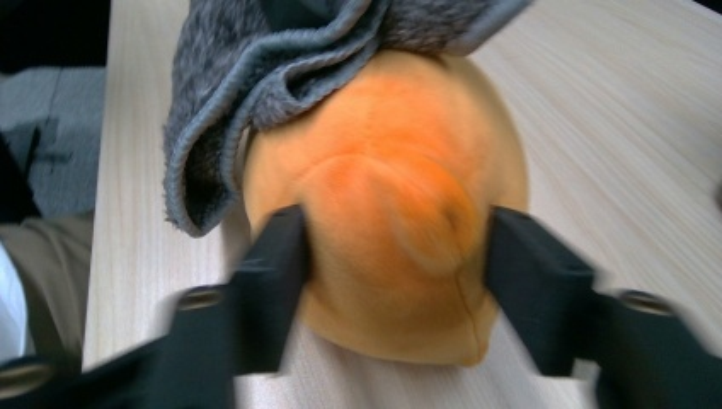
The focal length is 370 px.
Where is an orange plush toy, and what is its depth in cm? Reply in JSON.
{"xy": [394, 157], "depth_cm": 8.5}
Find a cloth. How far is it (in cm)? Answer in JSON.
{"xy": [48, 244], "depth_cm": 27.2}
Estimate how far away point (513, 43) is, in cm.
34.2
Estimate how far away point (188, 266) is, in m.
0.189
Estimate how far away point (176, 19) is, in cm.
34.9
